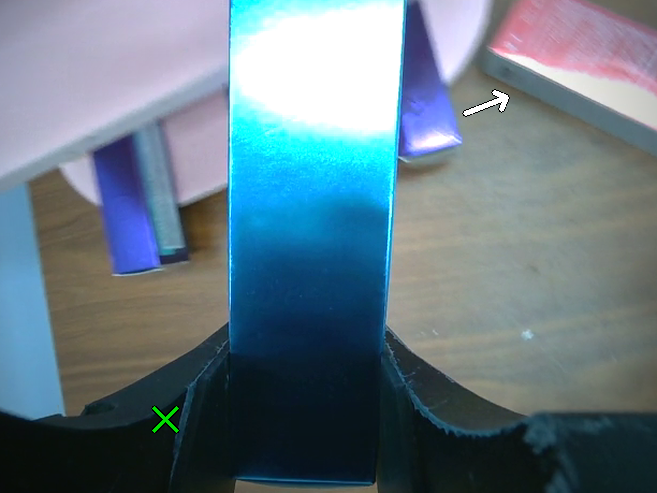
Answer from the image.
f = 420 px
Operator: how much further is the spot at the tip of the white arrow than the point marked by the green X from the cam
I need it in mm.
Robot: 270
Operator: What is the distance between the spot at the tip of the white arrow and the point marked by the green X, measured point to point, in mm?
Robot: 350
